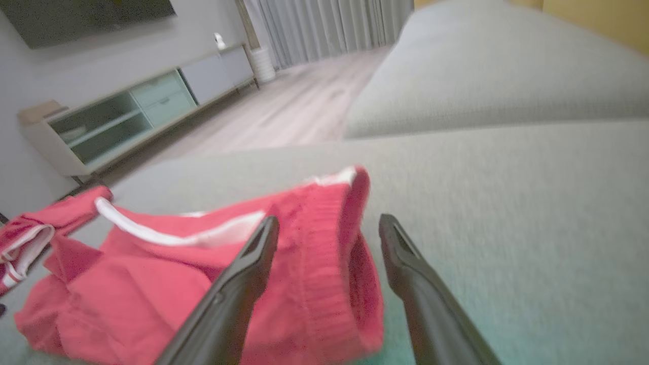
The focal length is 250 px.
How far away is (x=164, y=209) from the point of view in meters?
0.314

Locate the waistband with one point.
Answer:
(325, 243)

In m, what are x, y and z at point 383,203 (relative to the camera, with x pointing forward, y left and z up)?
(0.207, -0.048, 0.000)

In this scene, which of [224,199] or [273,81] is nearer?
[224,199]

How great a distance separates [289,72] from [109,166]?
2395 mm

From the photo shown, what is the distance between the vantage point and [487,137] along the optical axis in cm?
26.2

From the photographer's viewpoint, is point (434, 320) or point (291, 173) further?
point (291, 173)

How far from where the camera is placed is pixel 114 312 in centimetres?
17.0

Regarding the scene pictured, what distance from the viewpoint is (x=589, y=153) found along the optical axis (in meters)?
0.197

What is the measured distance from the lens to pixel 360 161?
0.277 meters

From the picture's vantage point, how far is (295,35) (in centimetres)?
343.7

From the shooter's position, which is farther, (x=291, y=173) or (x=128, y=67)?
(x=128, y=67)

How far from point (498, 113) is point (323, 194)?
420 millimetres

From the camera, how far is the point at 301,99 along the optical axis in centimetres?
205.7

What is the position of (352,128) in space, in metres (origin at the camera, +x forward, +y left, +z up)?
(0.515, -0.057, 0.155)

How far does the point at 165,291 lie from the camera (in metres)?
0.165

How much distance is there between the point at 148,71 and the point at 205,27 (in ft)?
3.080

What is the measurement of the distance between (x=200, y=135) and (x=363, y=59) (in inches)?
73.66
